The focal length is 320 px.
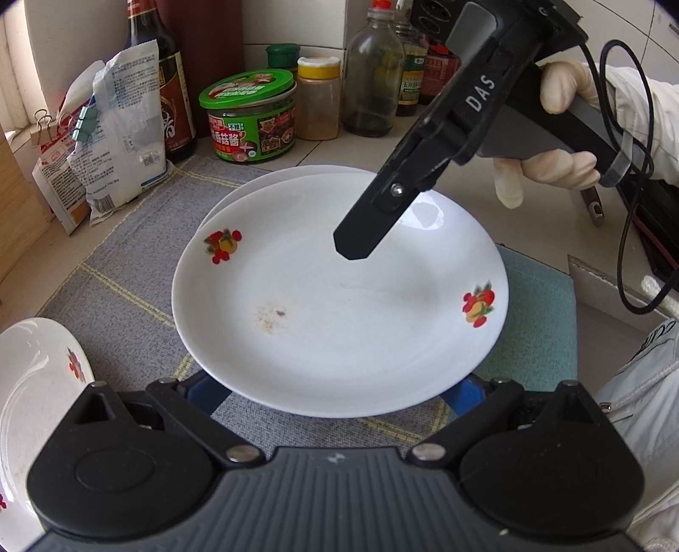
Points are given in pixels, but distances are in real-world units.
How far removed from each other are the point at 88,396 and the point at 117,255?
0.673 ft

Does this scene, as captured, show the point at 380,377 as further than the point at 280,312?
No

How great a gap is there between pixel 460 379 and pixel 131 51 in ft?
1.157

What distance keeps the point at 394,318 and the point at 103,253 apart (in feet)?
0.836

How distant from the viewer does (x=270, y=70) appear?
0.972 ft

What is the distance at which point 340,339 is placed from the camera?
155 millimetres

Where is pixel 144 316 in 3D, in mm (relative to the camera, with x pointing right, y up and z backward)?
(-138, -23, -197)

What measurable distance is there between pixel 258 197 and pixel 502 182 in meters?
0.155

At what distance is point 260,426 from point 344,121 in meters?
0.344

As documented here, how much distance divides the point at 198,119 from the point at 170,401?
35.3cm

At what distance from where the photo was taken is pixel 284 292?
0.574ft

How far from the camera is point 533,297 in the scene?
223 mm

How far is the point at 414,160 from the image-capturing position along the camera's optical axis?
104mm

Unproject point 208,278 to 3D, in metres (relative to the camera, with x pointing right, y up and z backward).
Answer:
(-0.069, 0.003, -0.162)

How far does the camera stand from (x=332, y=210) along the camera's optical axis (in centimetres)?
21.2

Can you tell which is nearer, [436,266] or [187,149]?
[436,266]

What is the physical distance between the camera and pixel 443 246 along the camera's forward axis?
181 mm

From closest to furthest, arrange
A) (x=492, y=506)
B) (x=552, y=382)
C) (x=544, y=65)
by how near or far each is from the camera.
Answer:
(x=492, y=506), (x=544, y=65), (x=552, y=382)

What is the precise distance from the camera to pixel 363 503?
0.150ft

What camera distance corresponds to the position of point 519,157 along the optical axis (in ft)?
0.505

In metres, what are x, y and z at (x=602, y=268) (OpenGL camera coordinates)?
(0.291, 0.017, -0.254)

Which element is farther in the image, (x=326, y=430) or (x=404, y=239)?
(x=404, y=239)

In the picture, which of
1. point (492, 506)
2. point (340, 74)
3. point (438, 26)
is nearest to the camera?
point (492, 506)
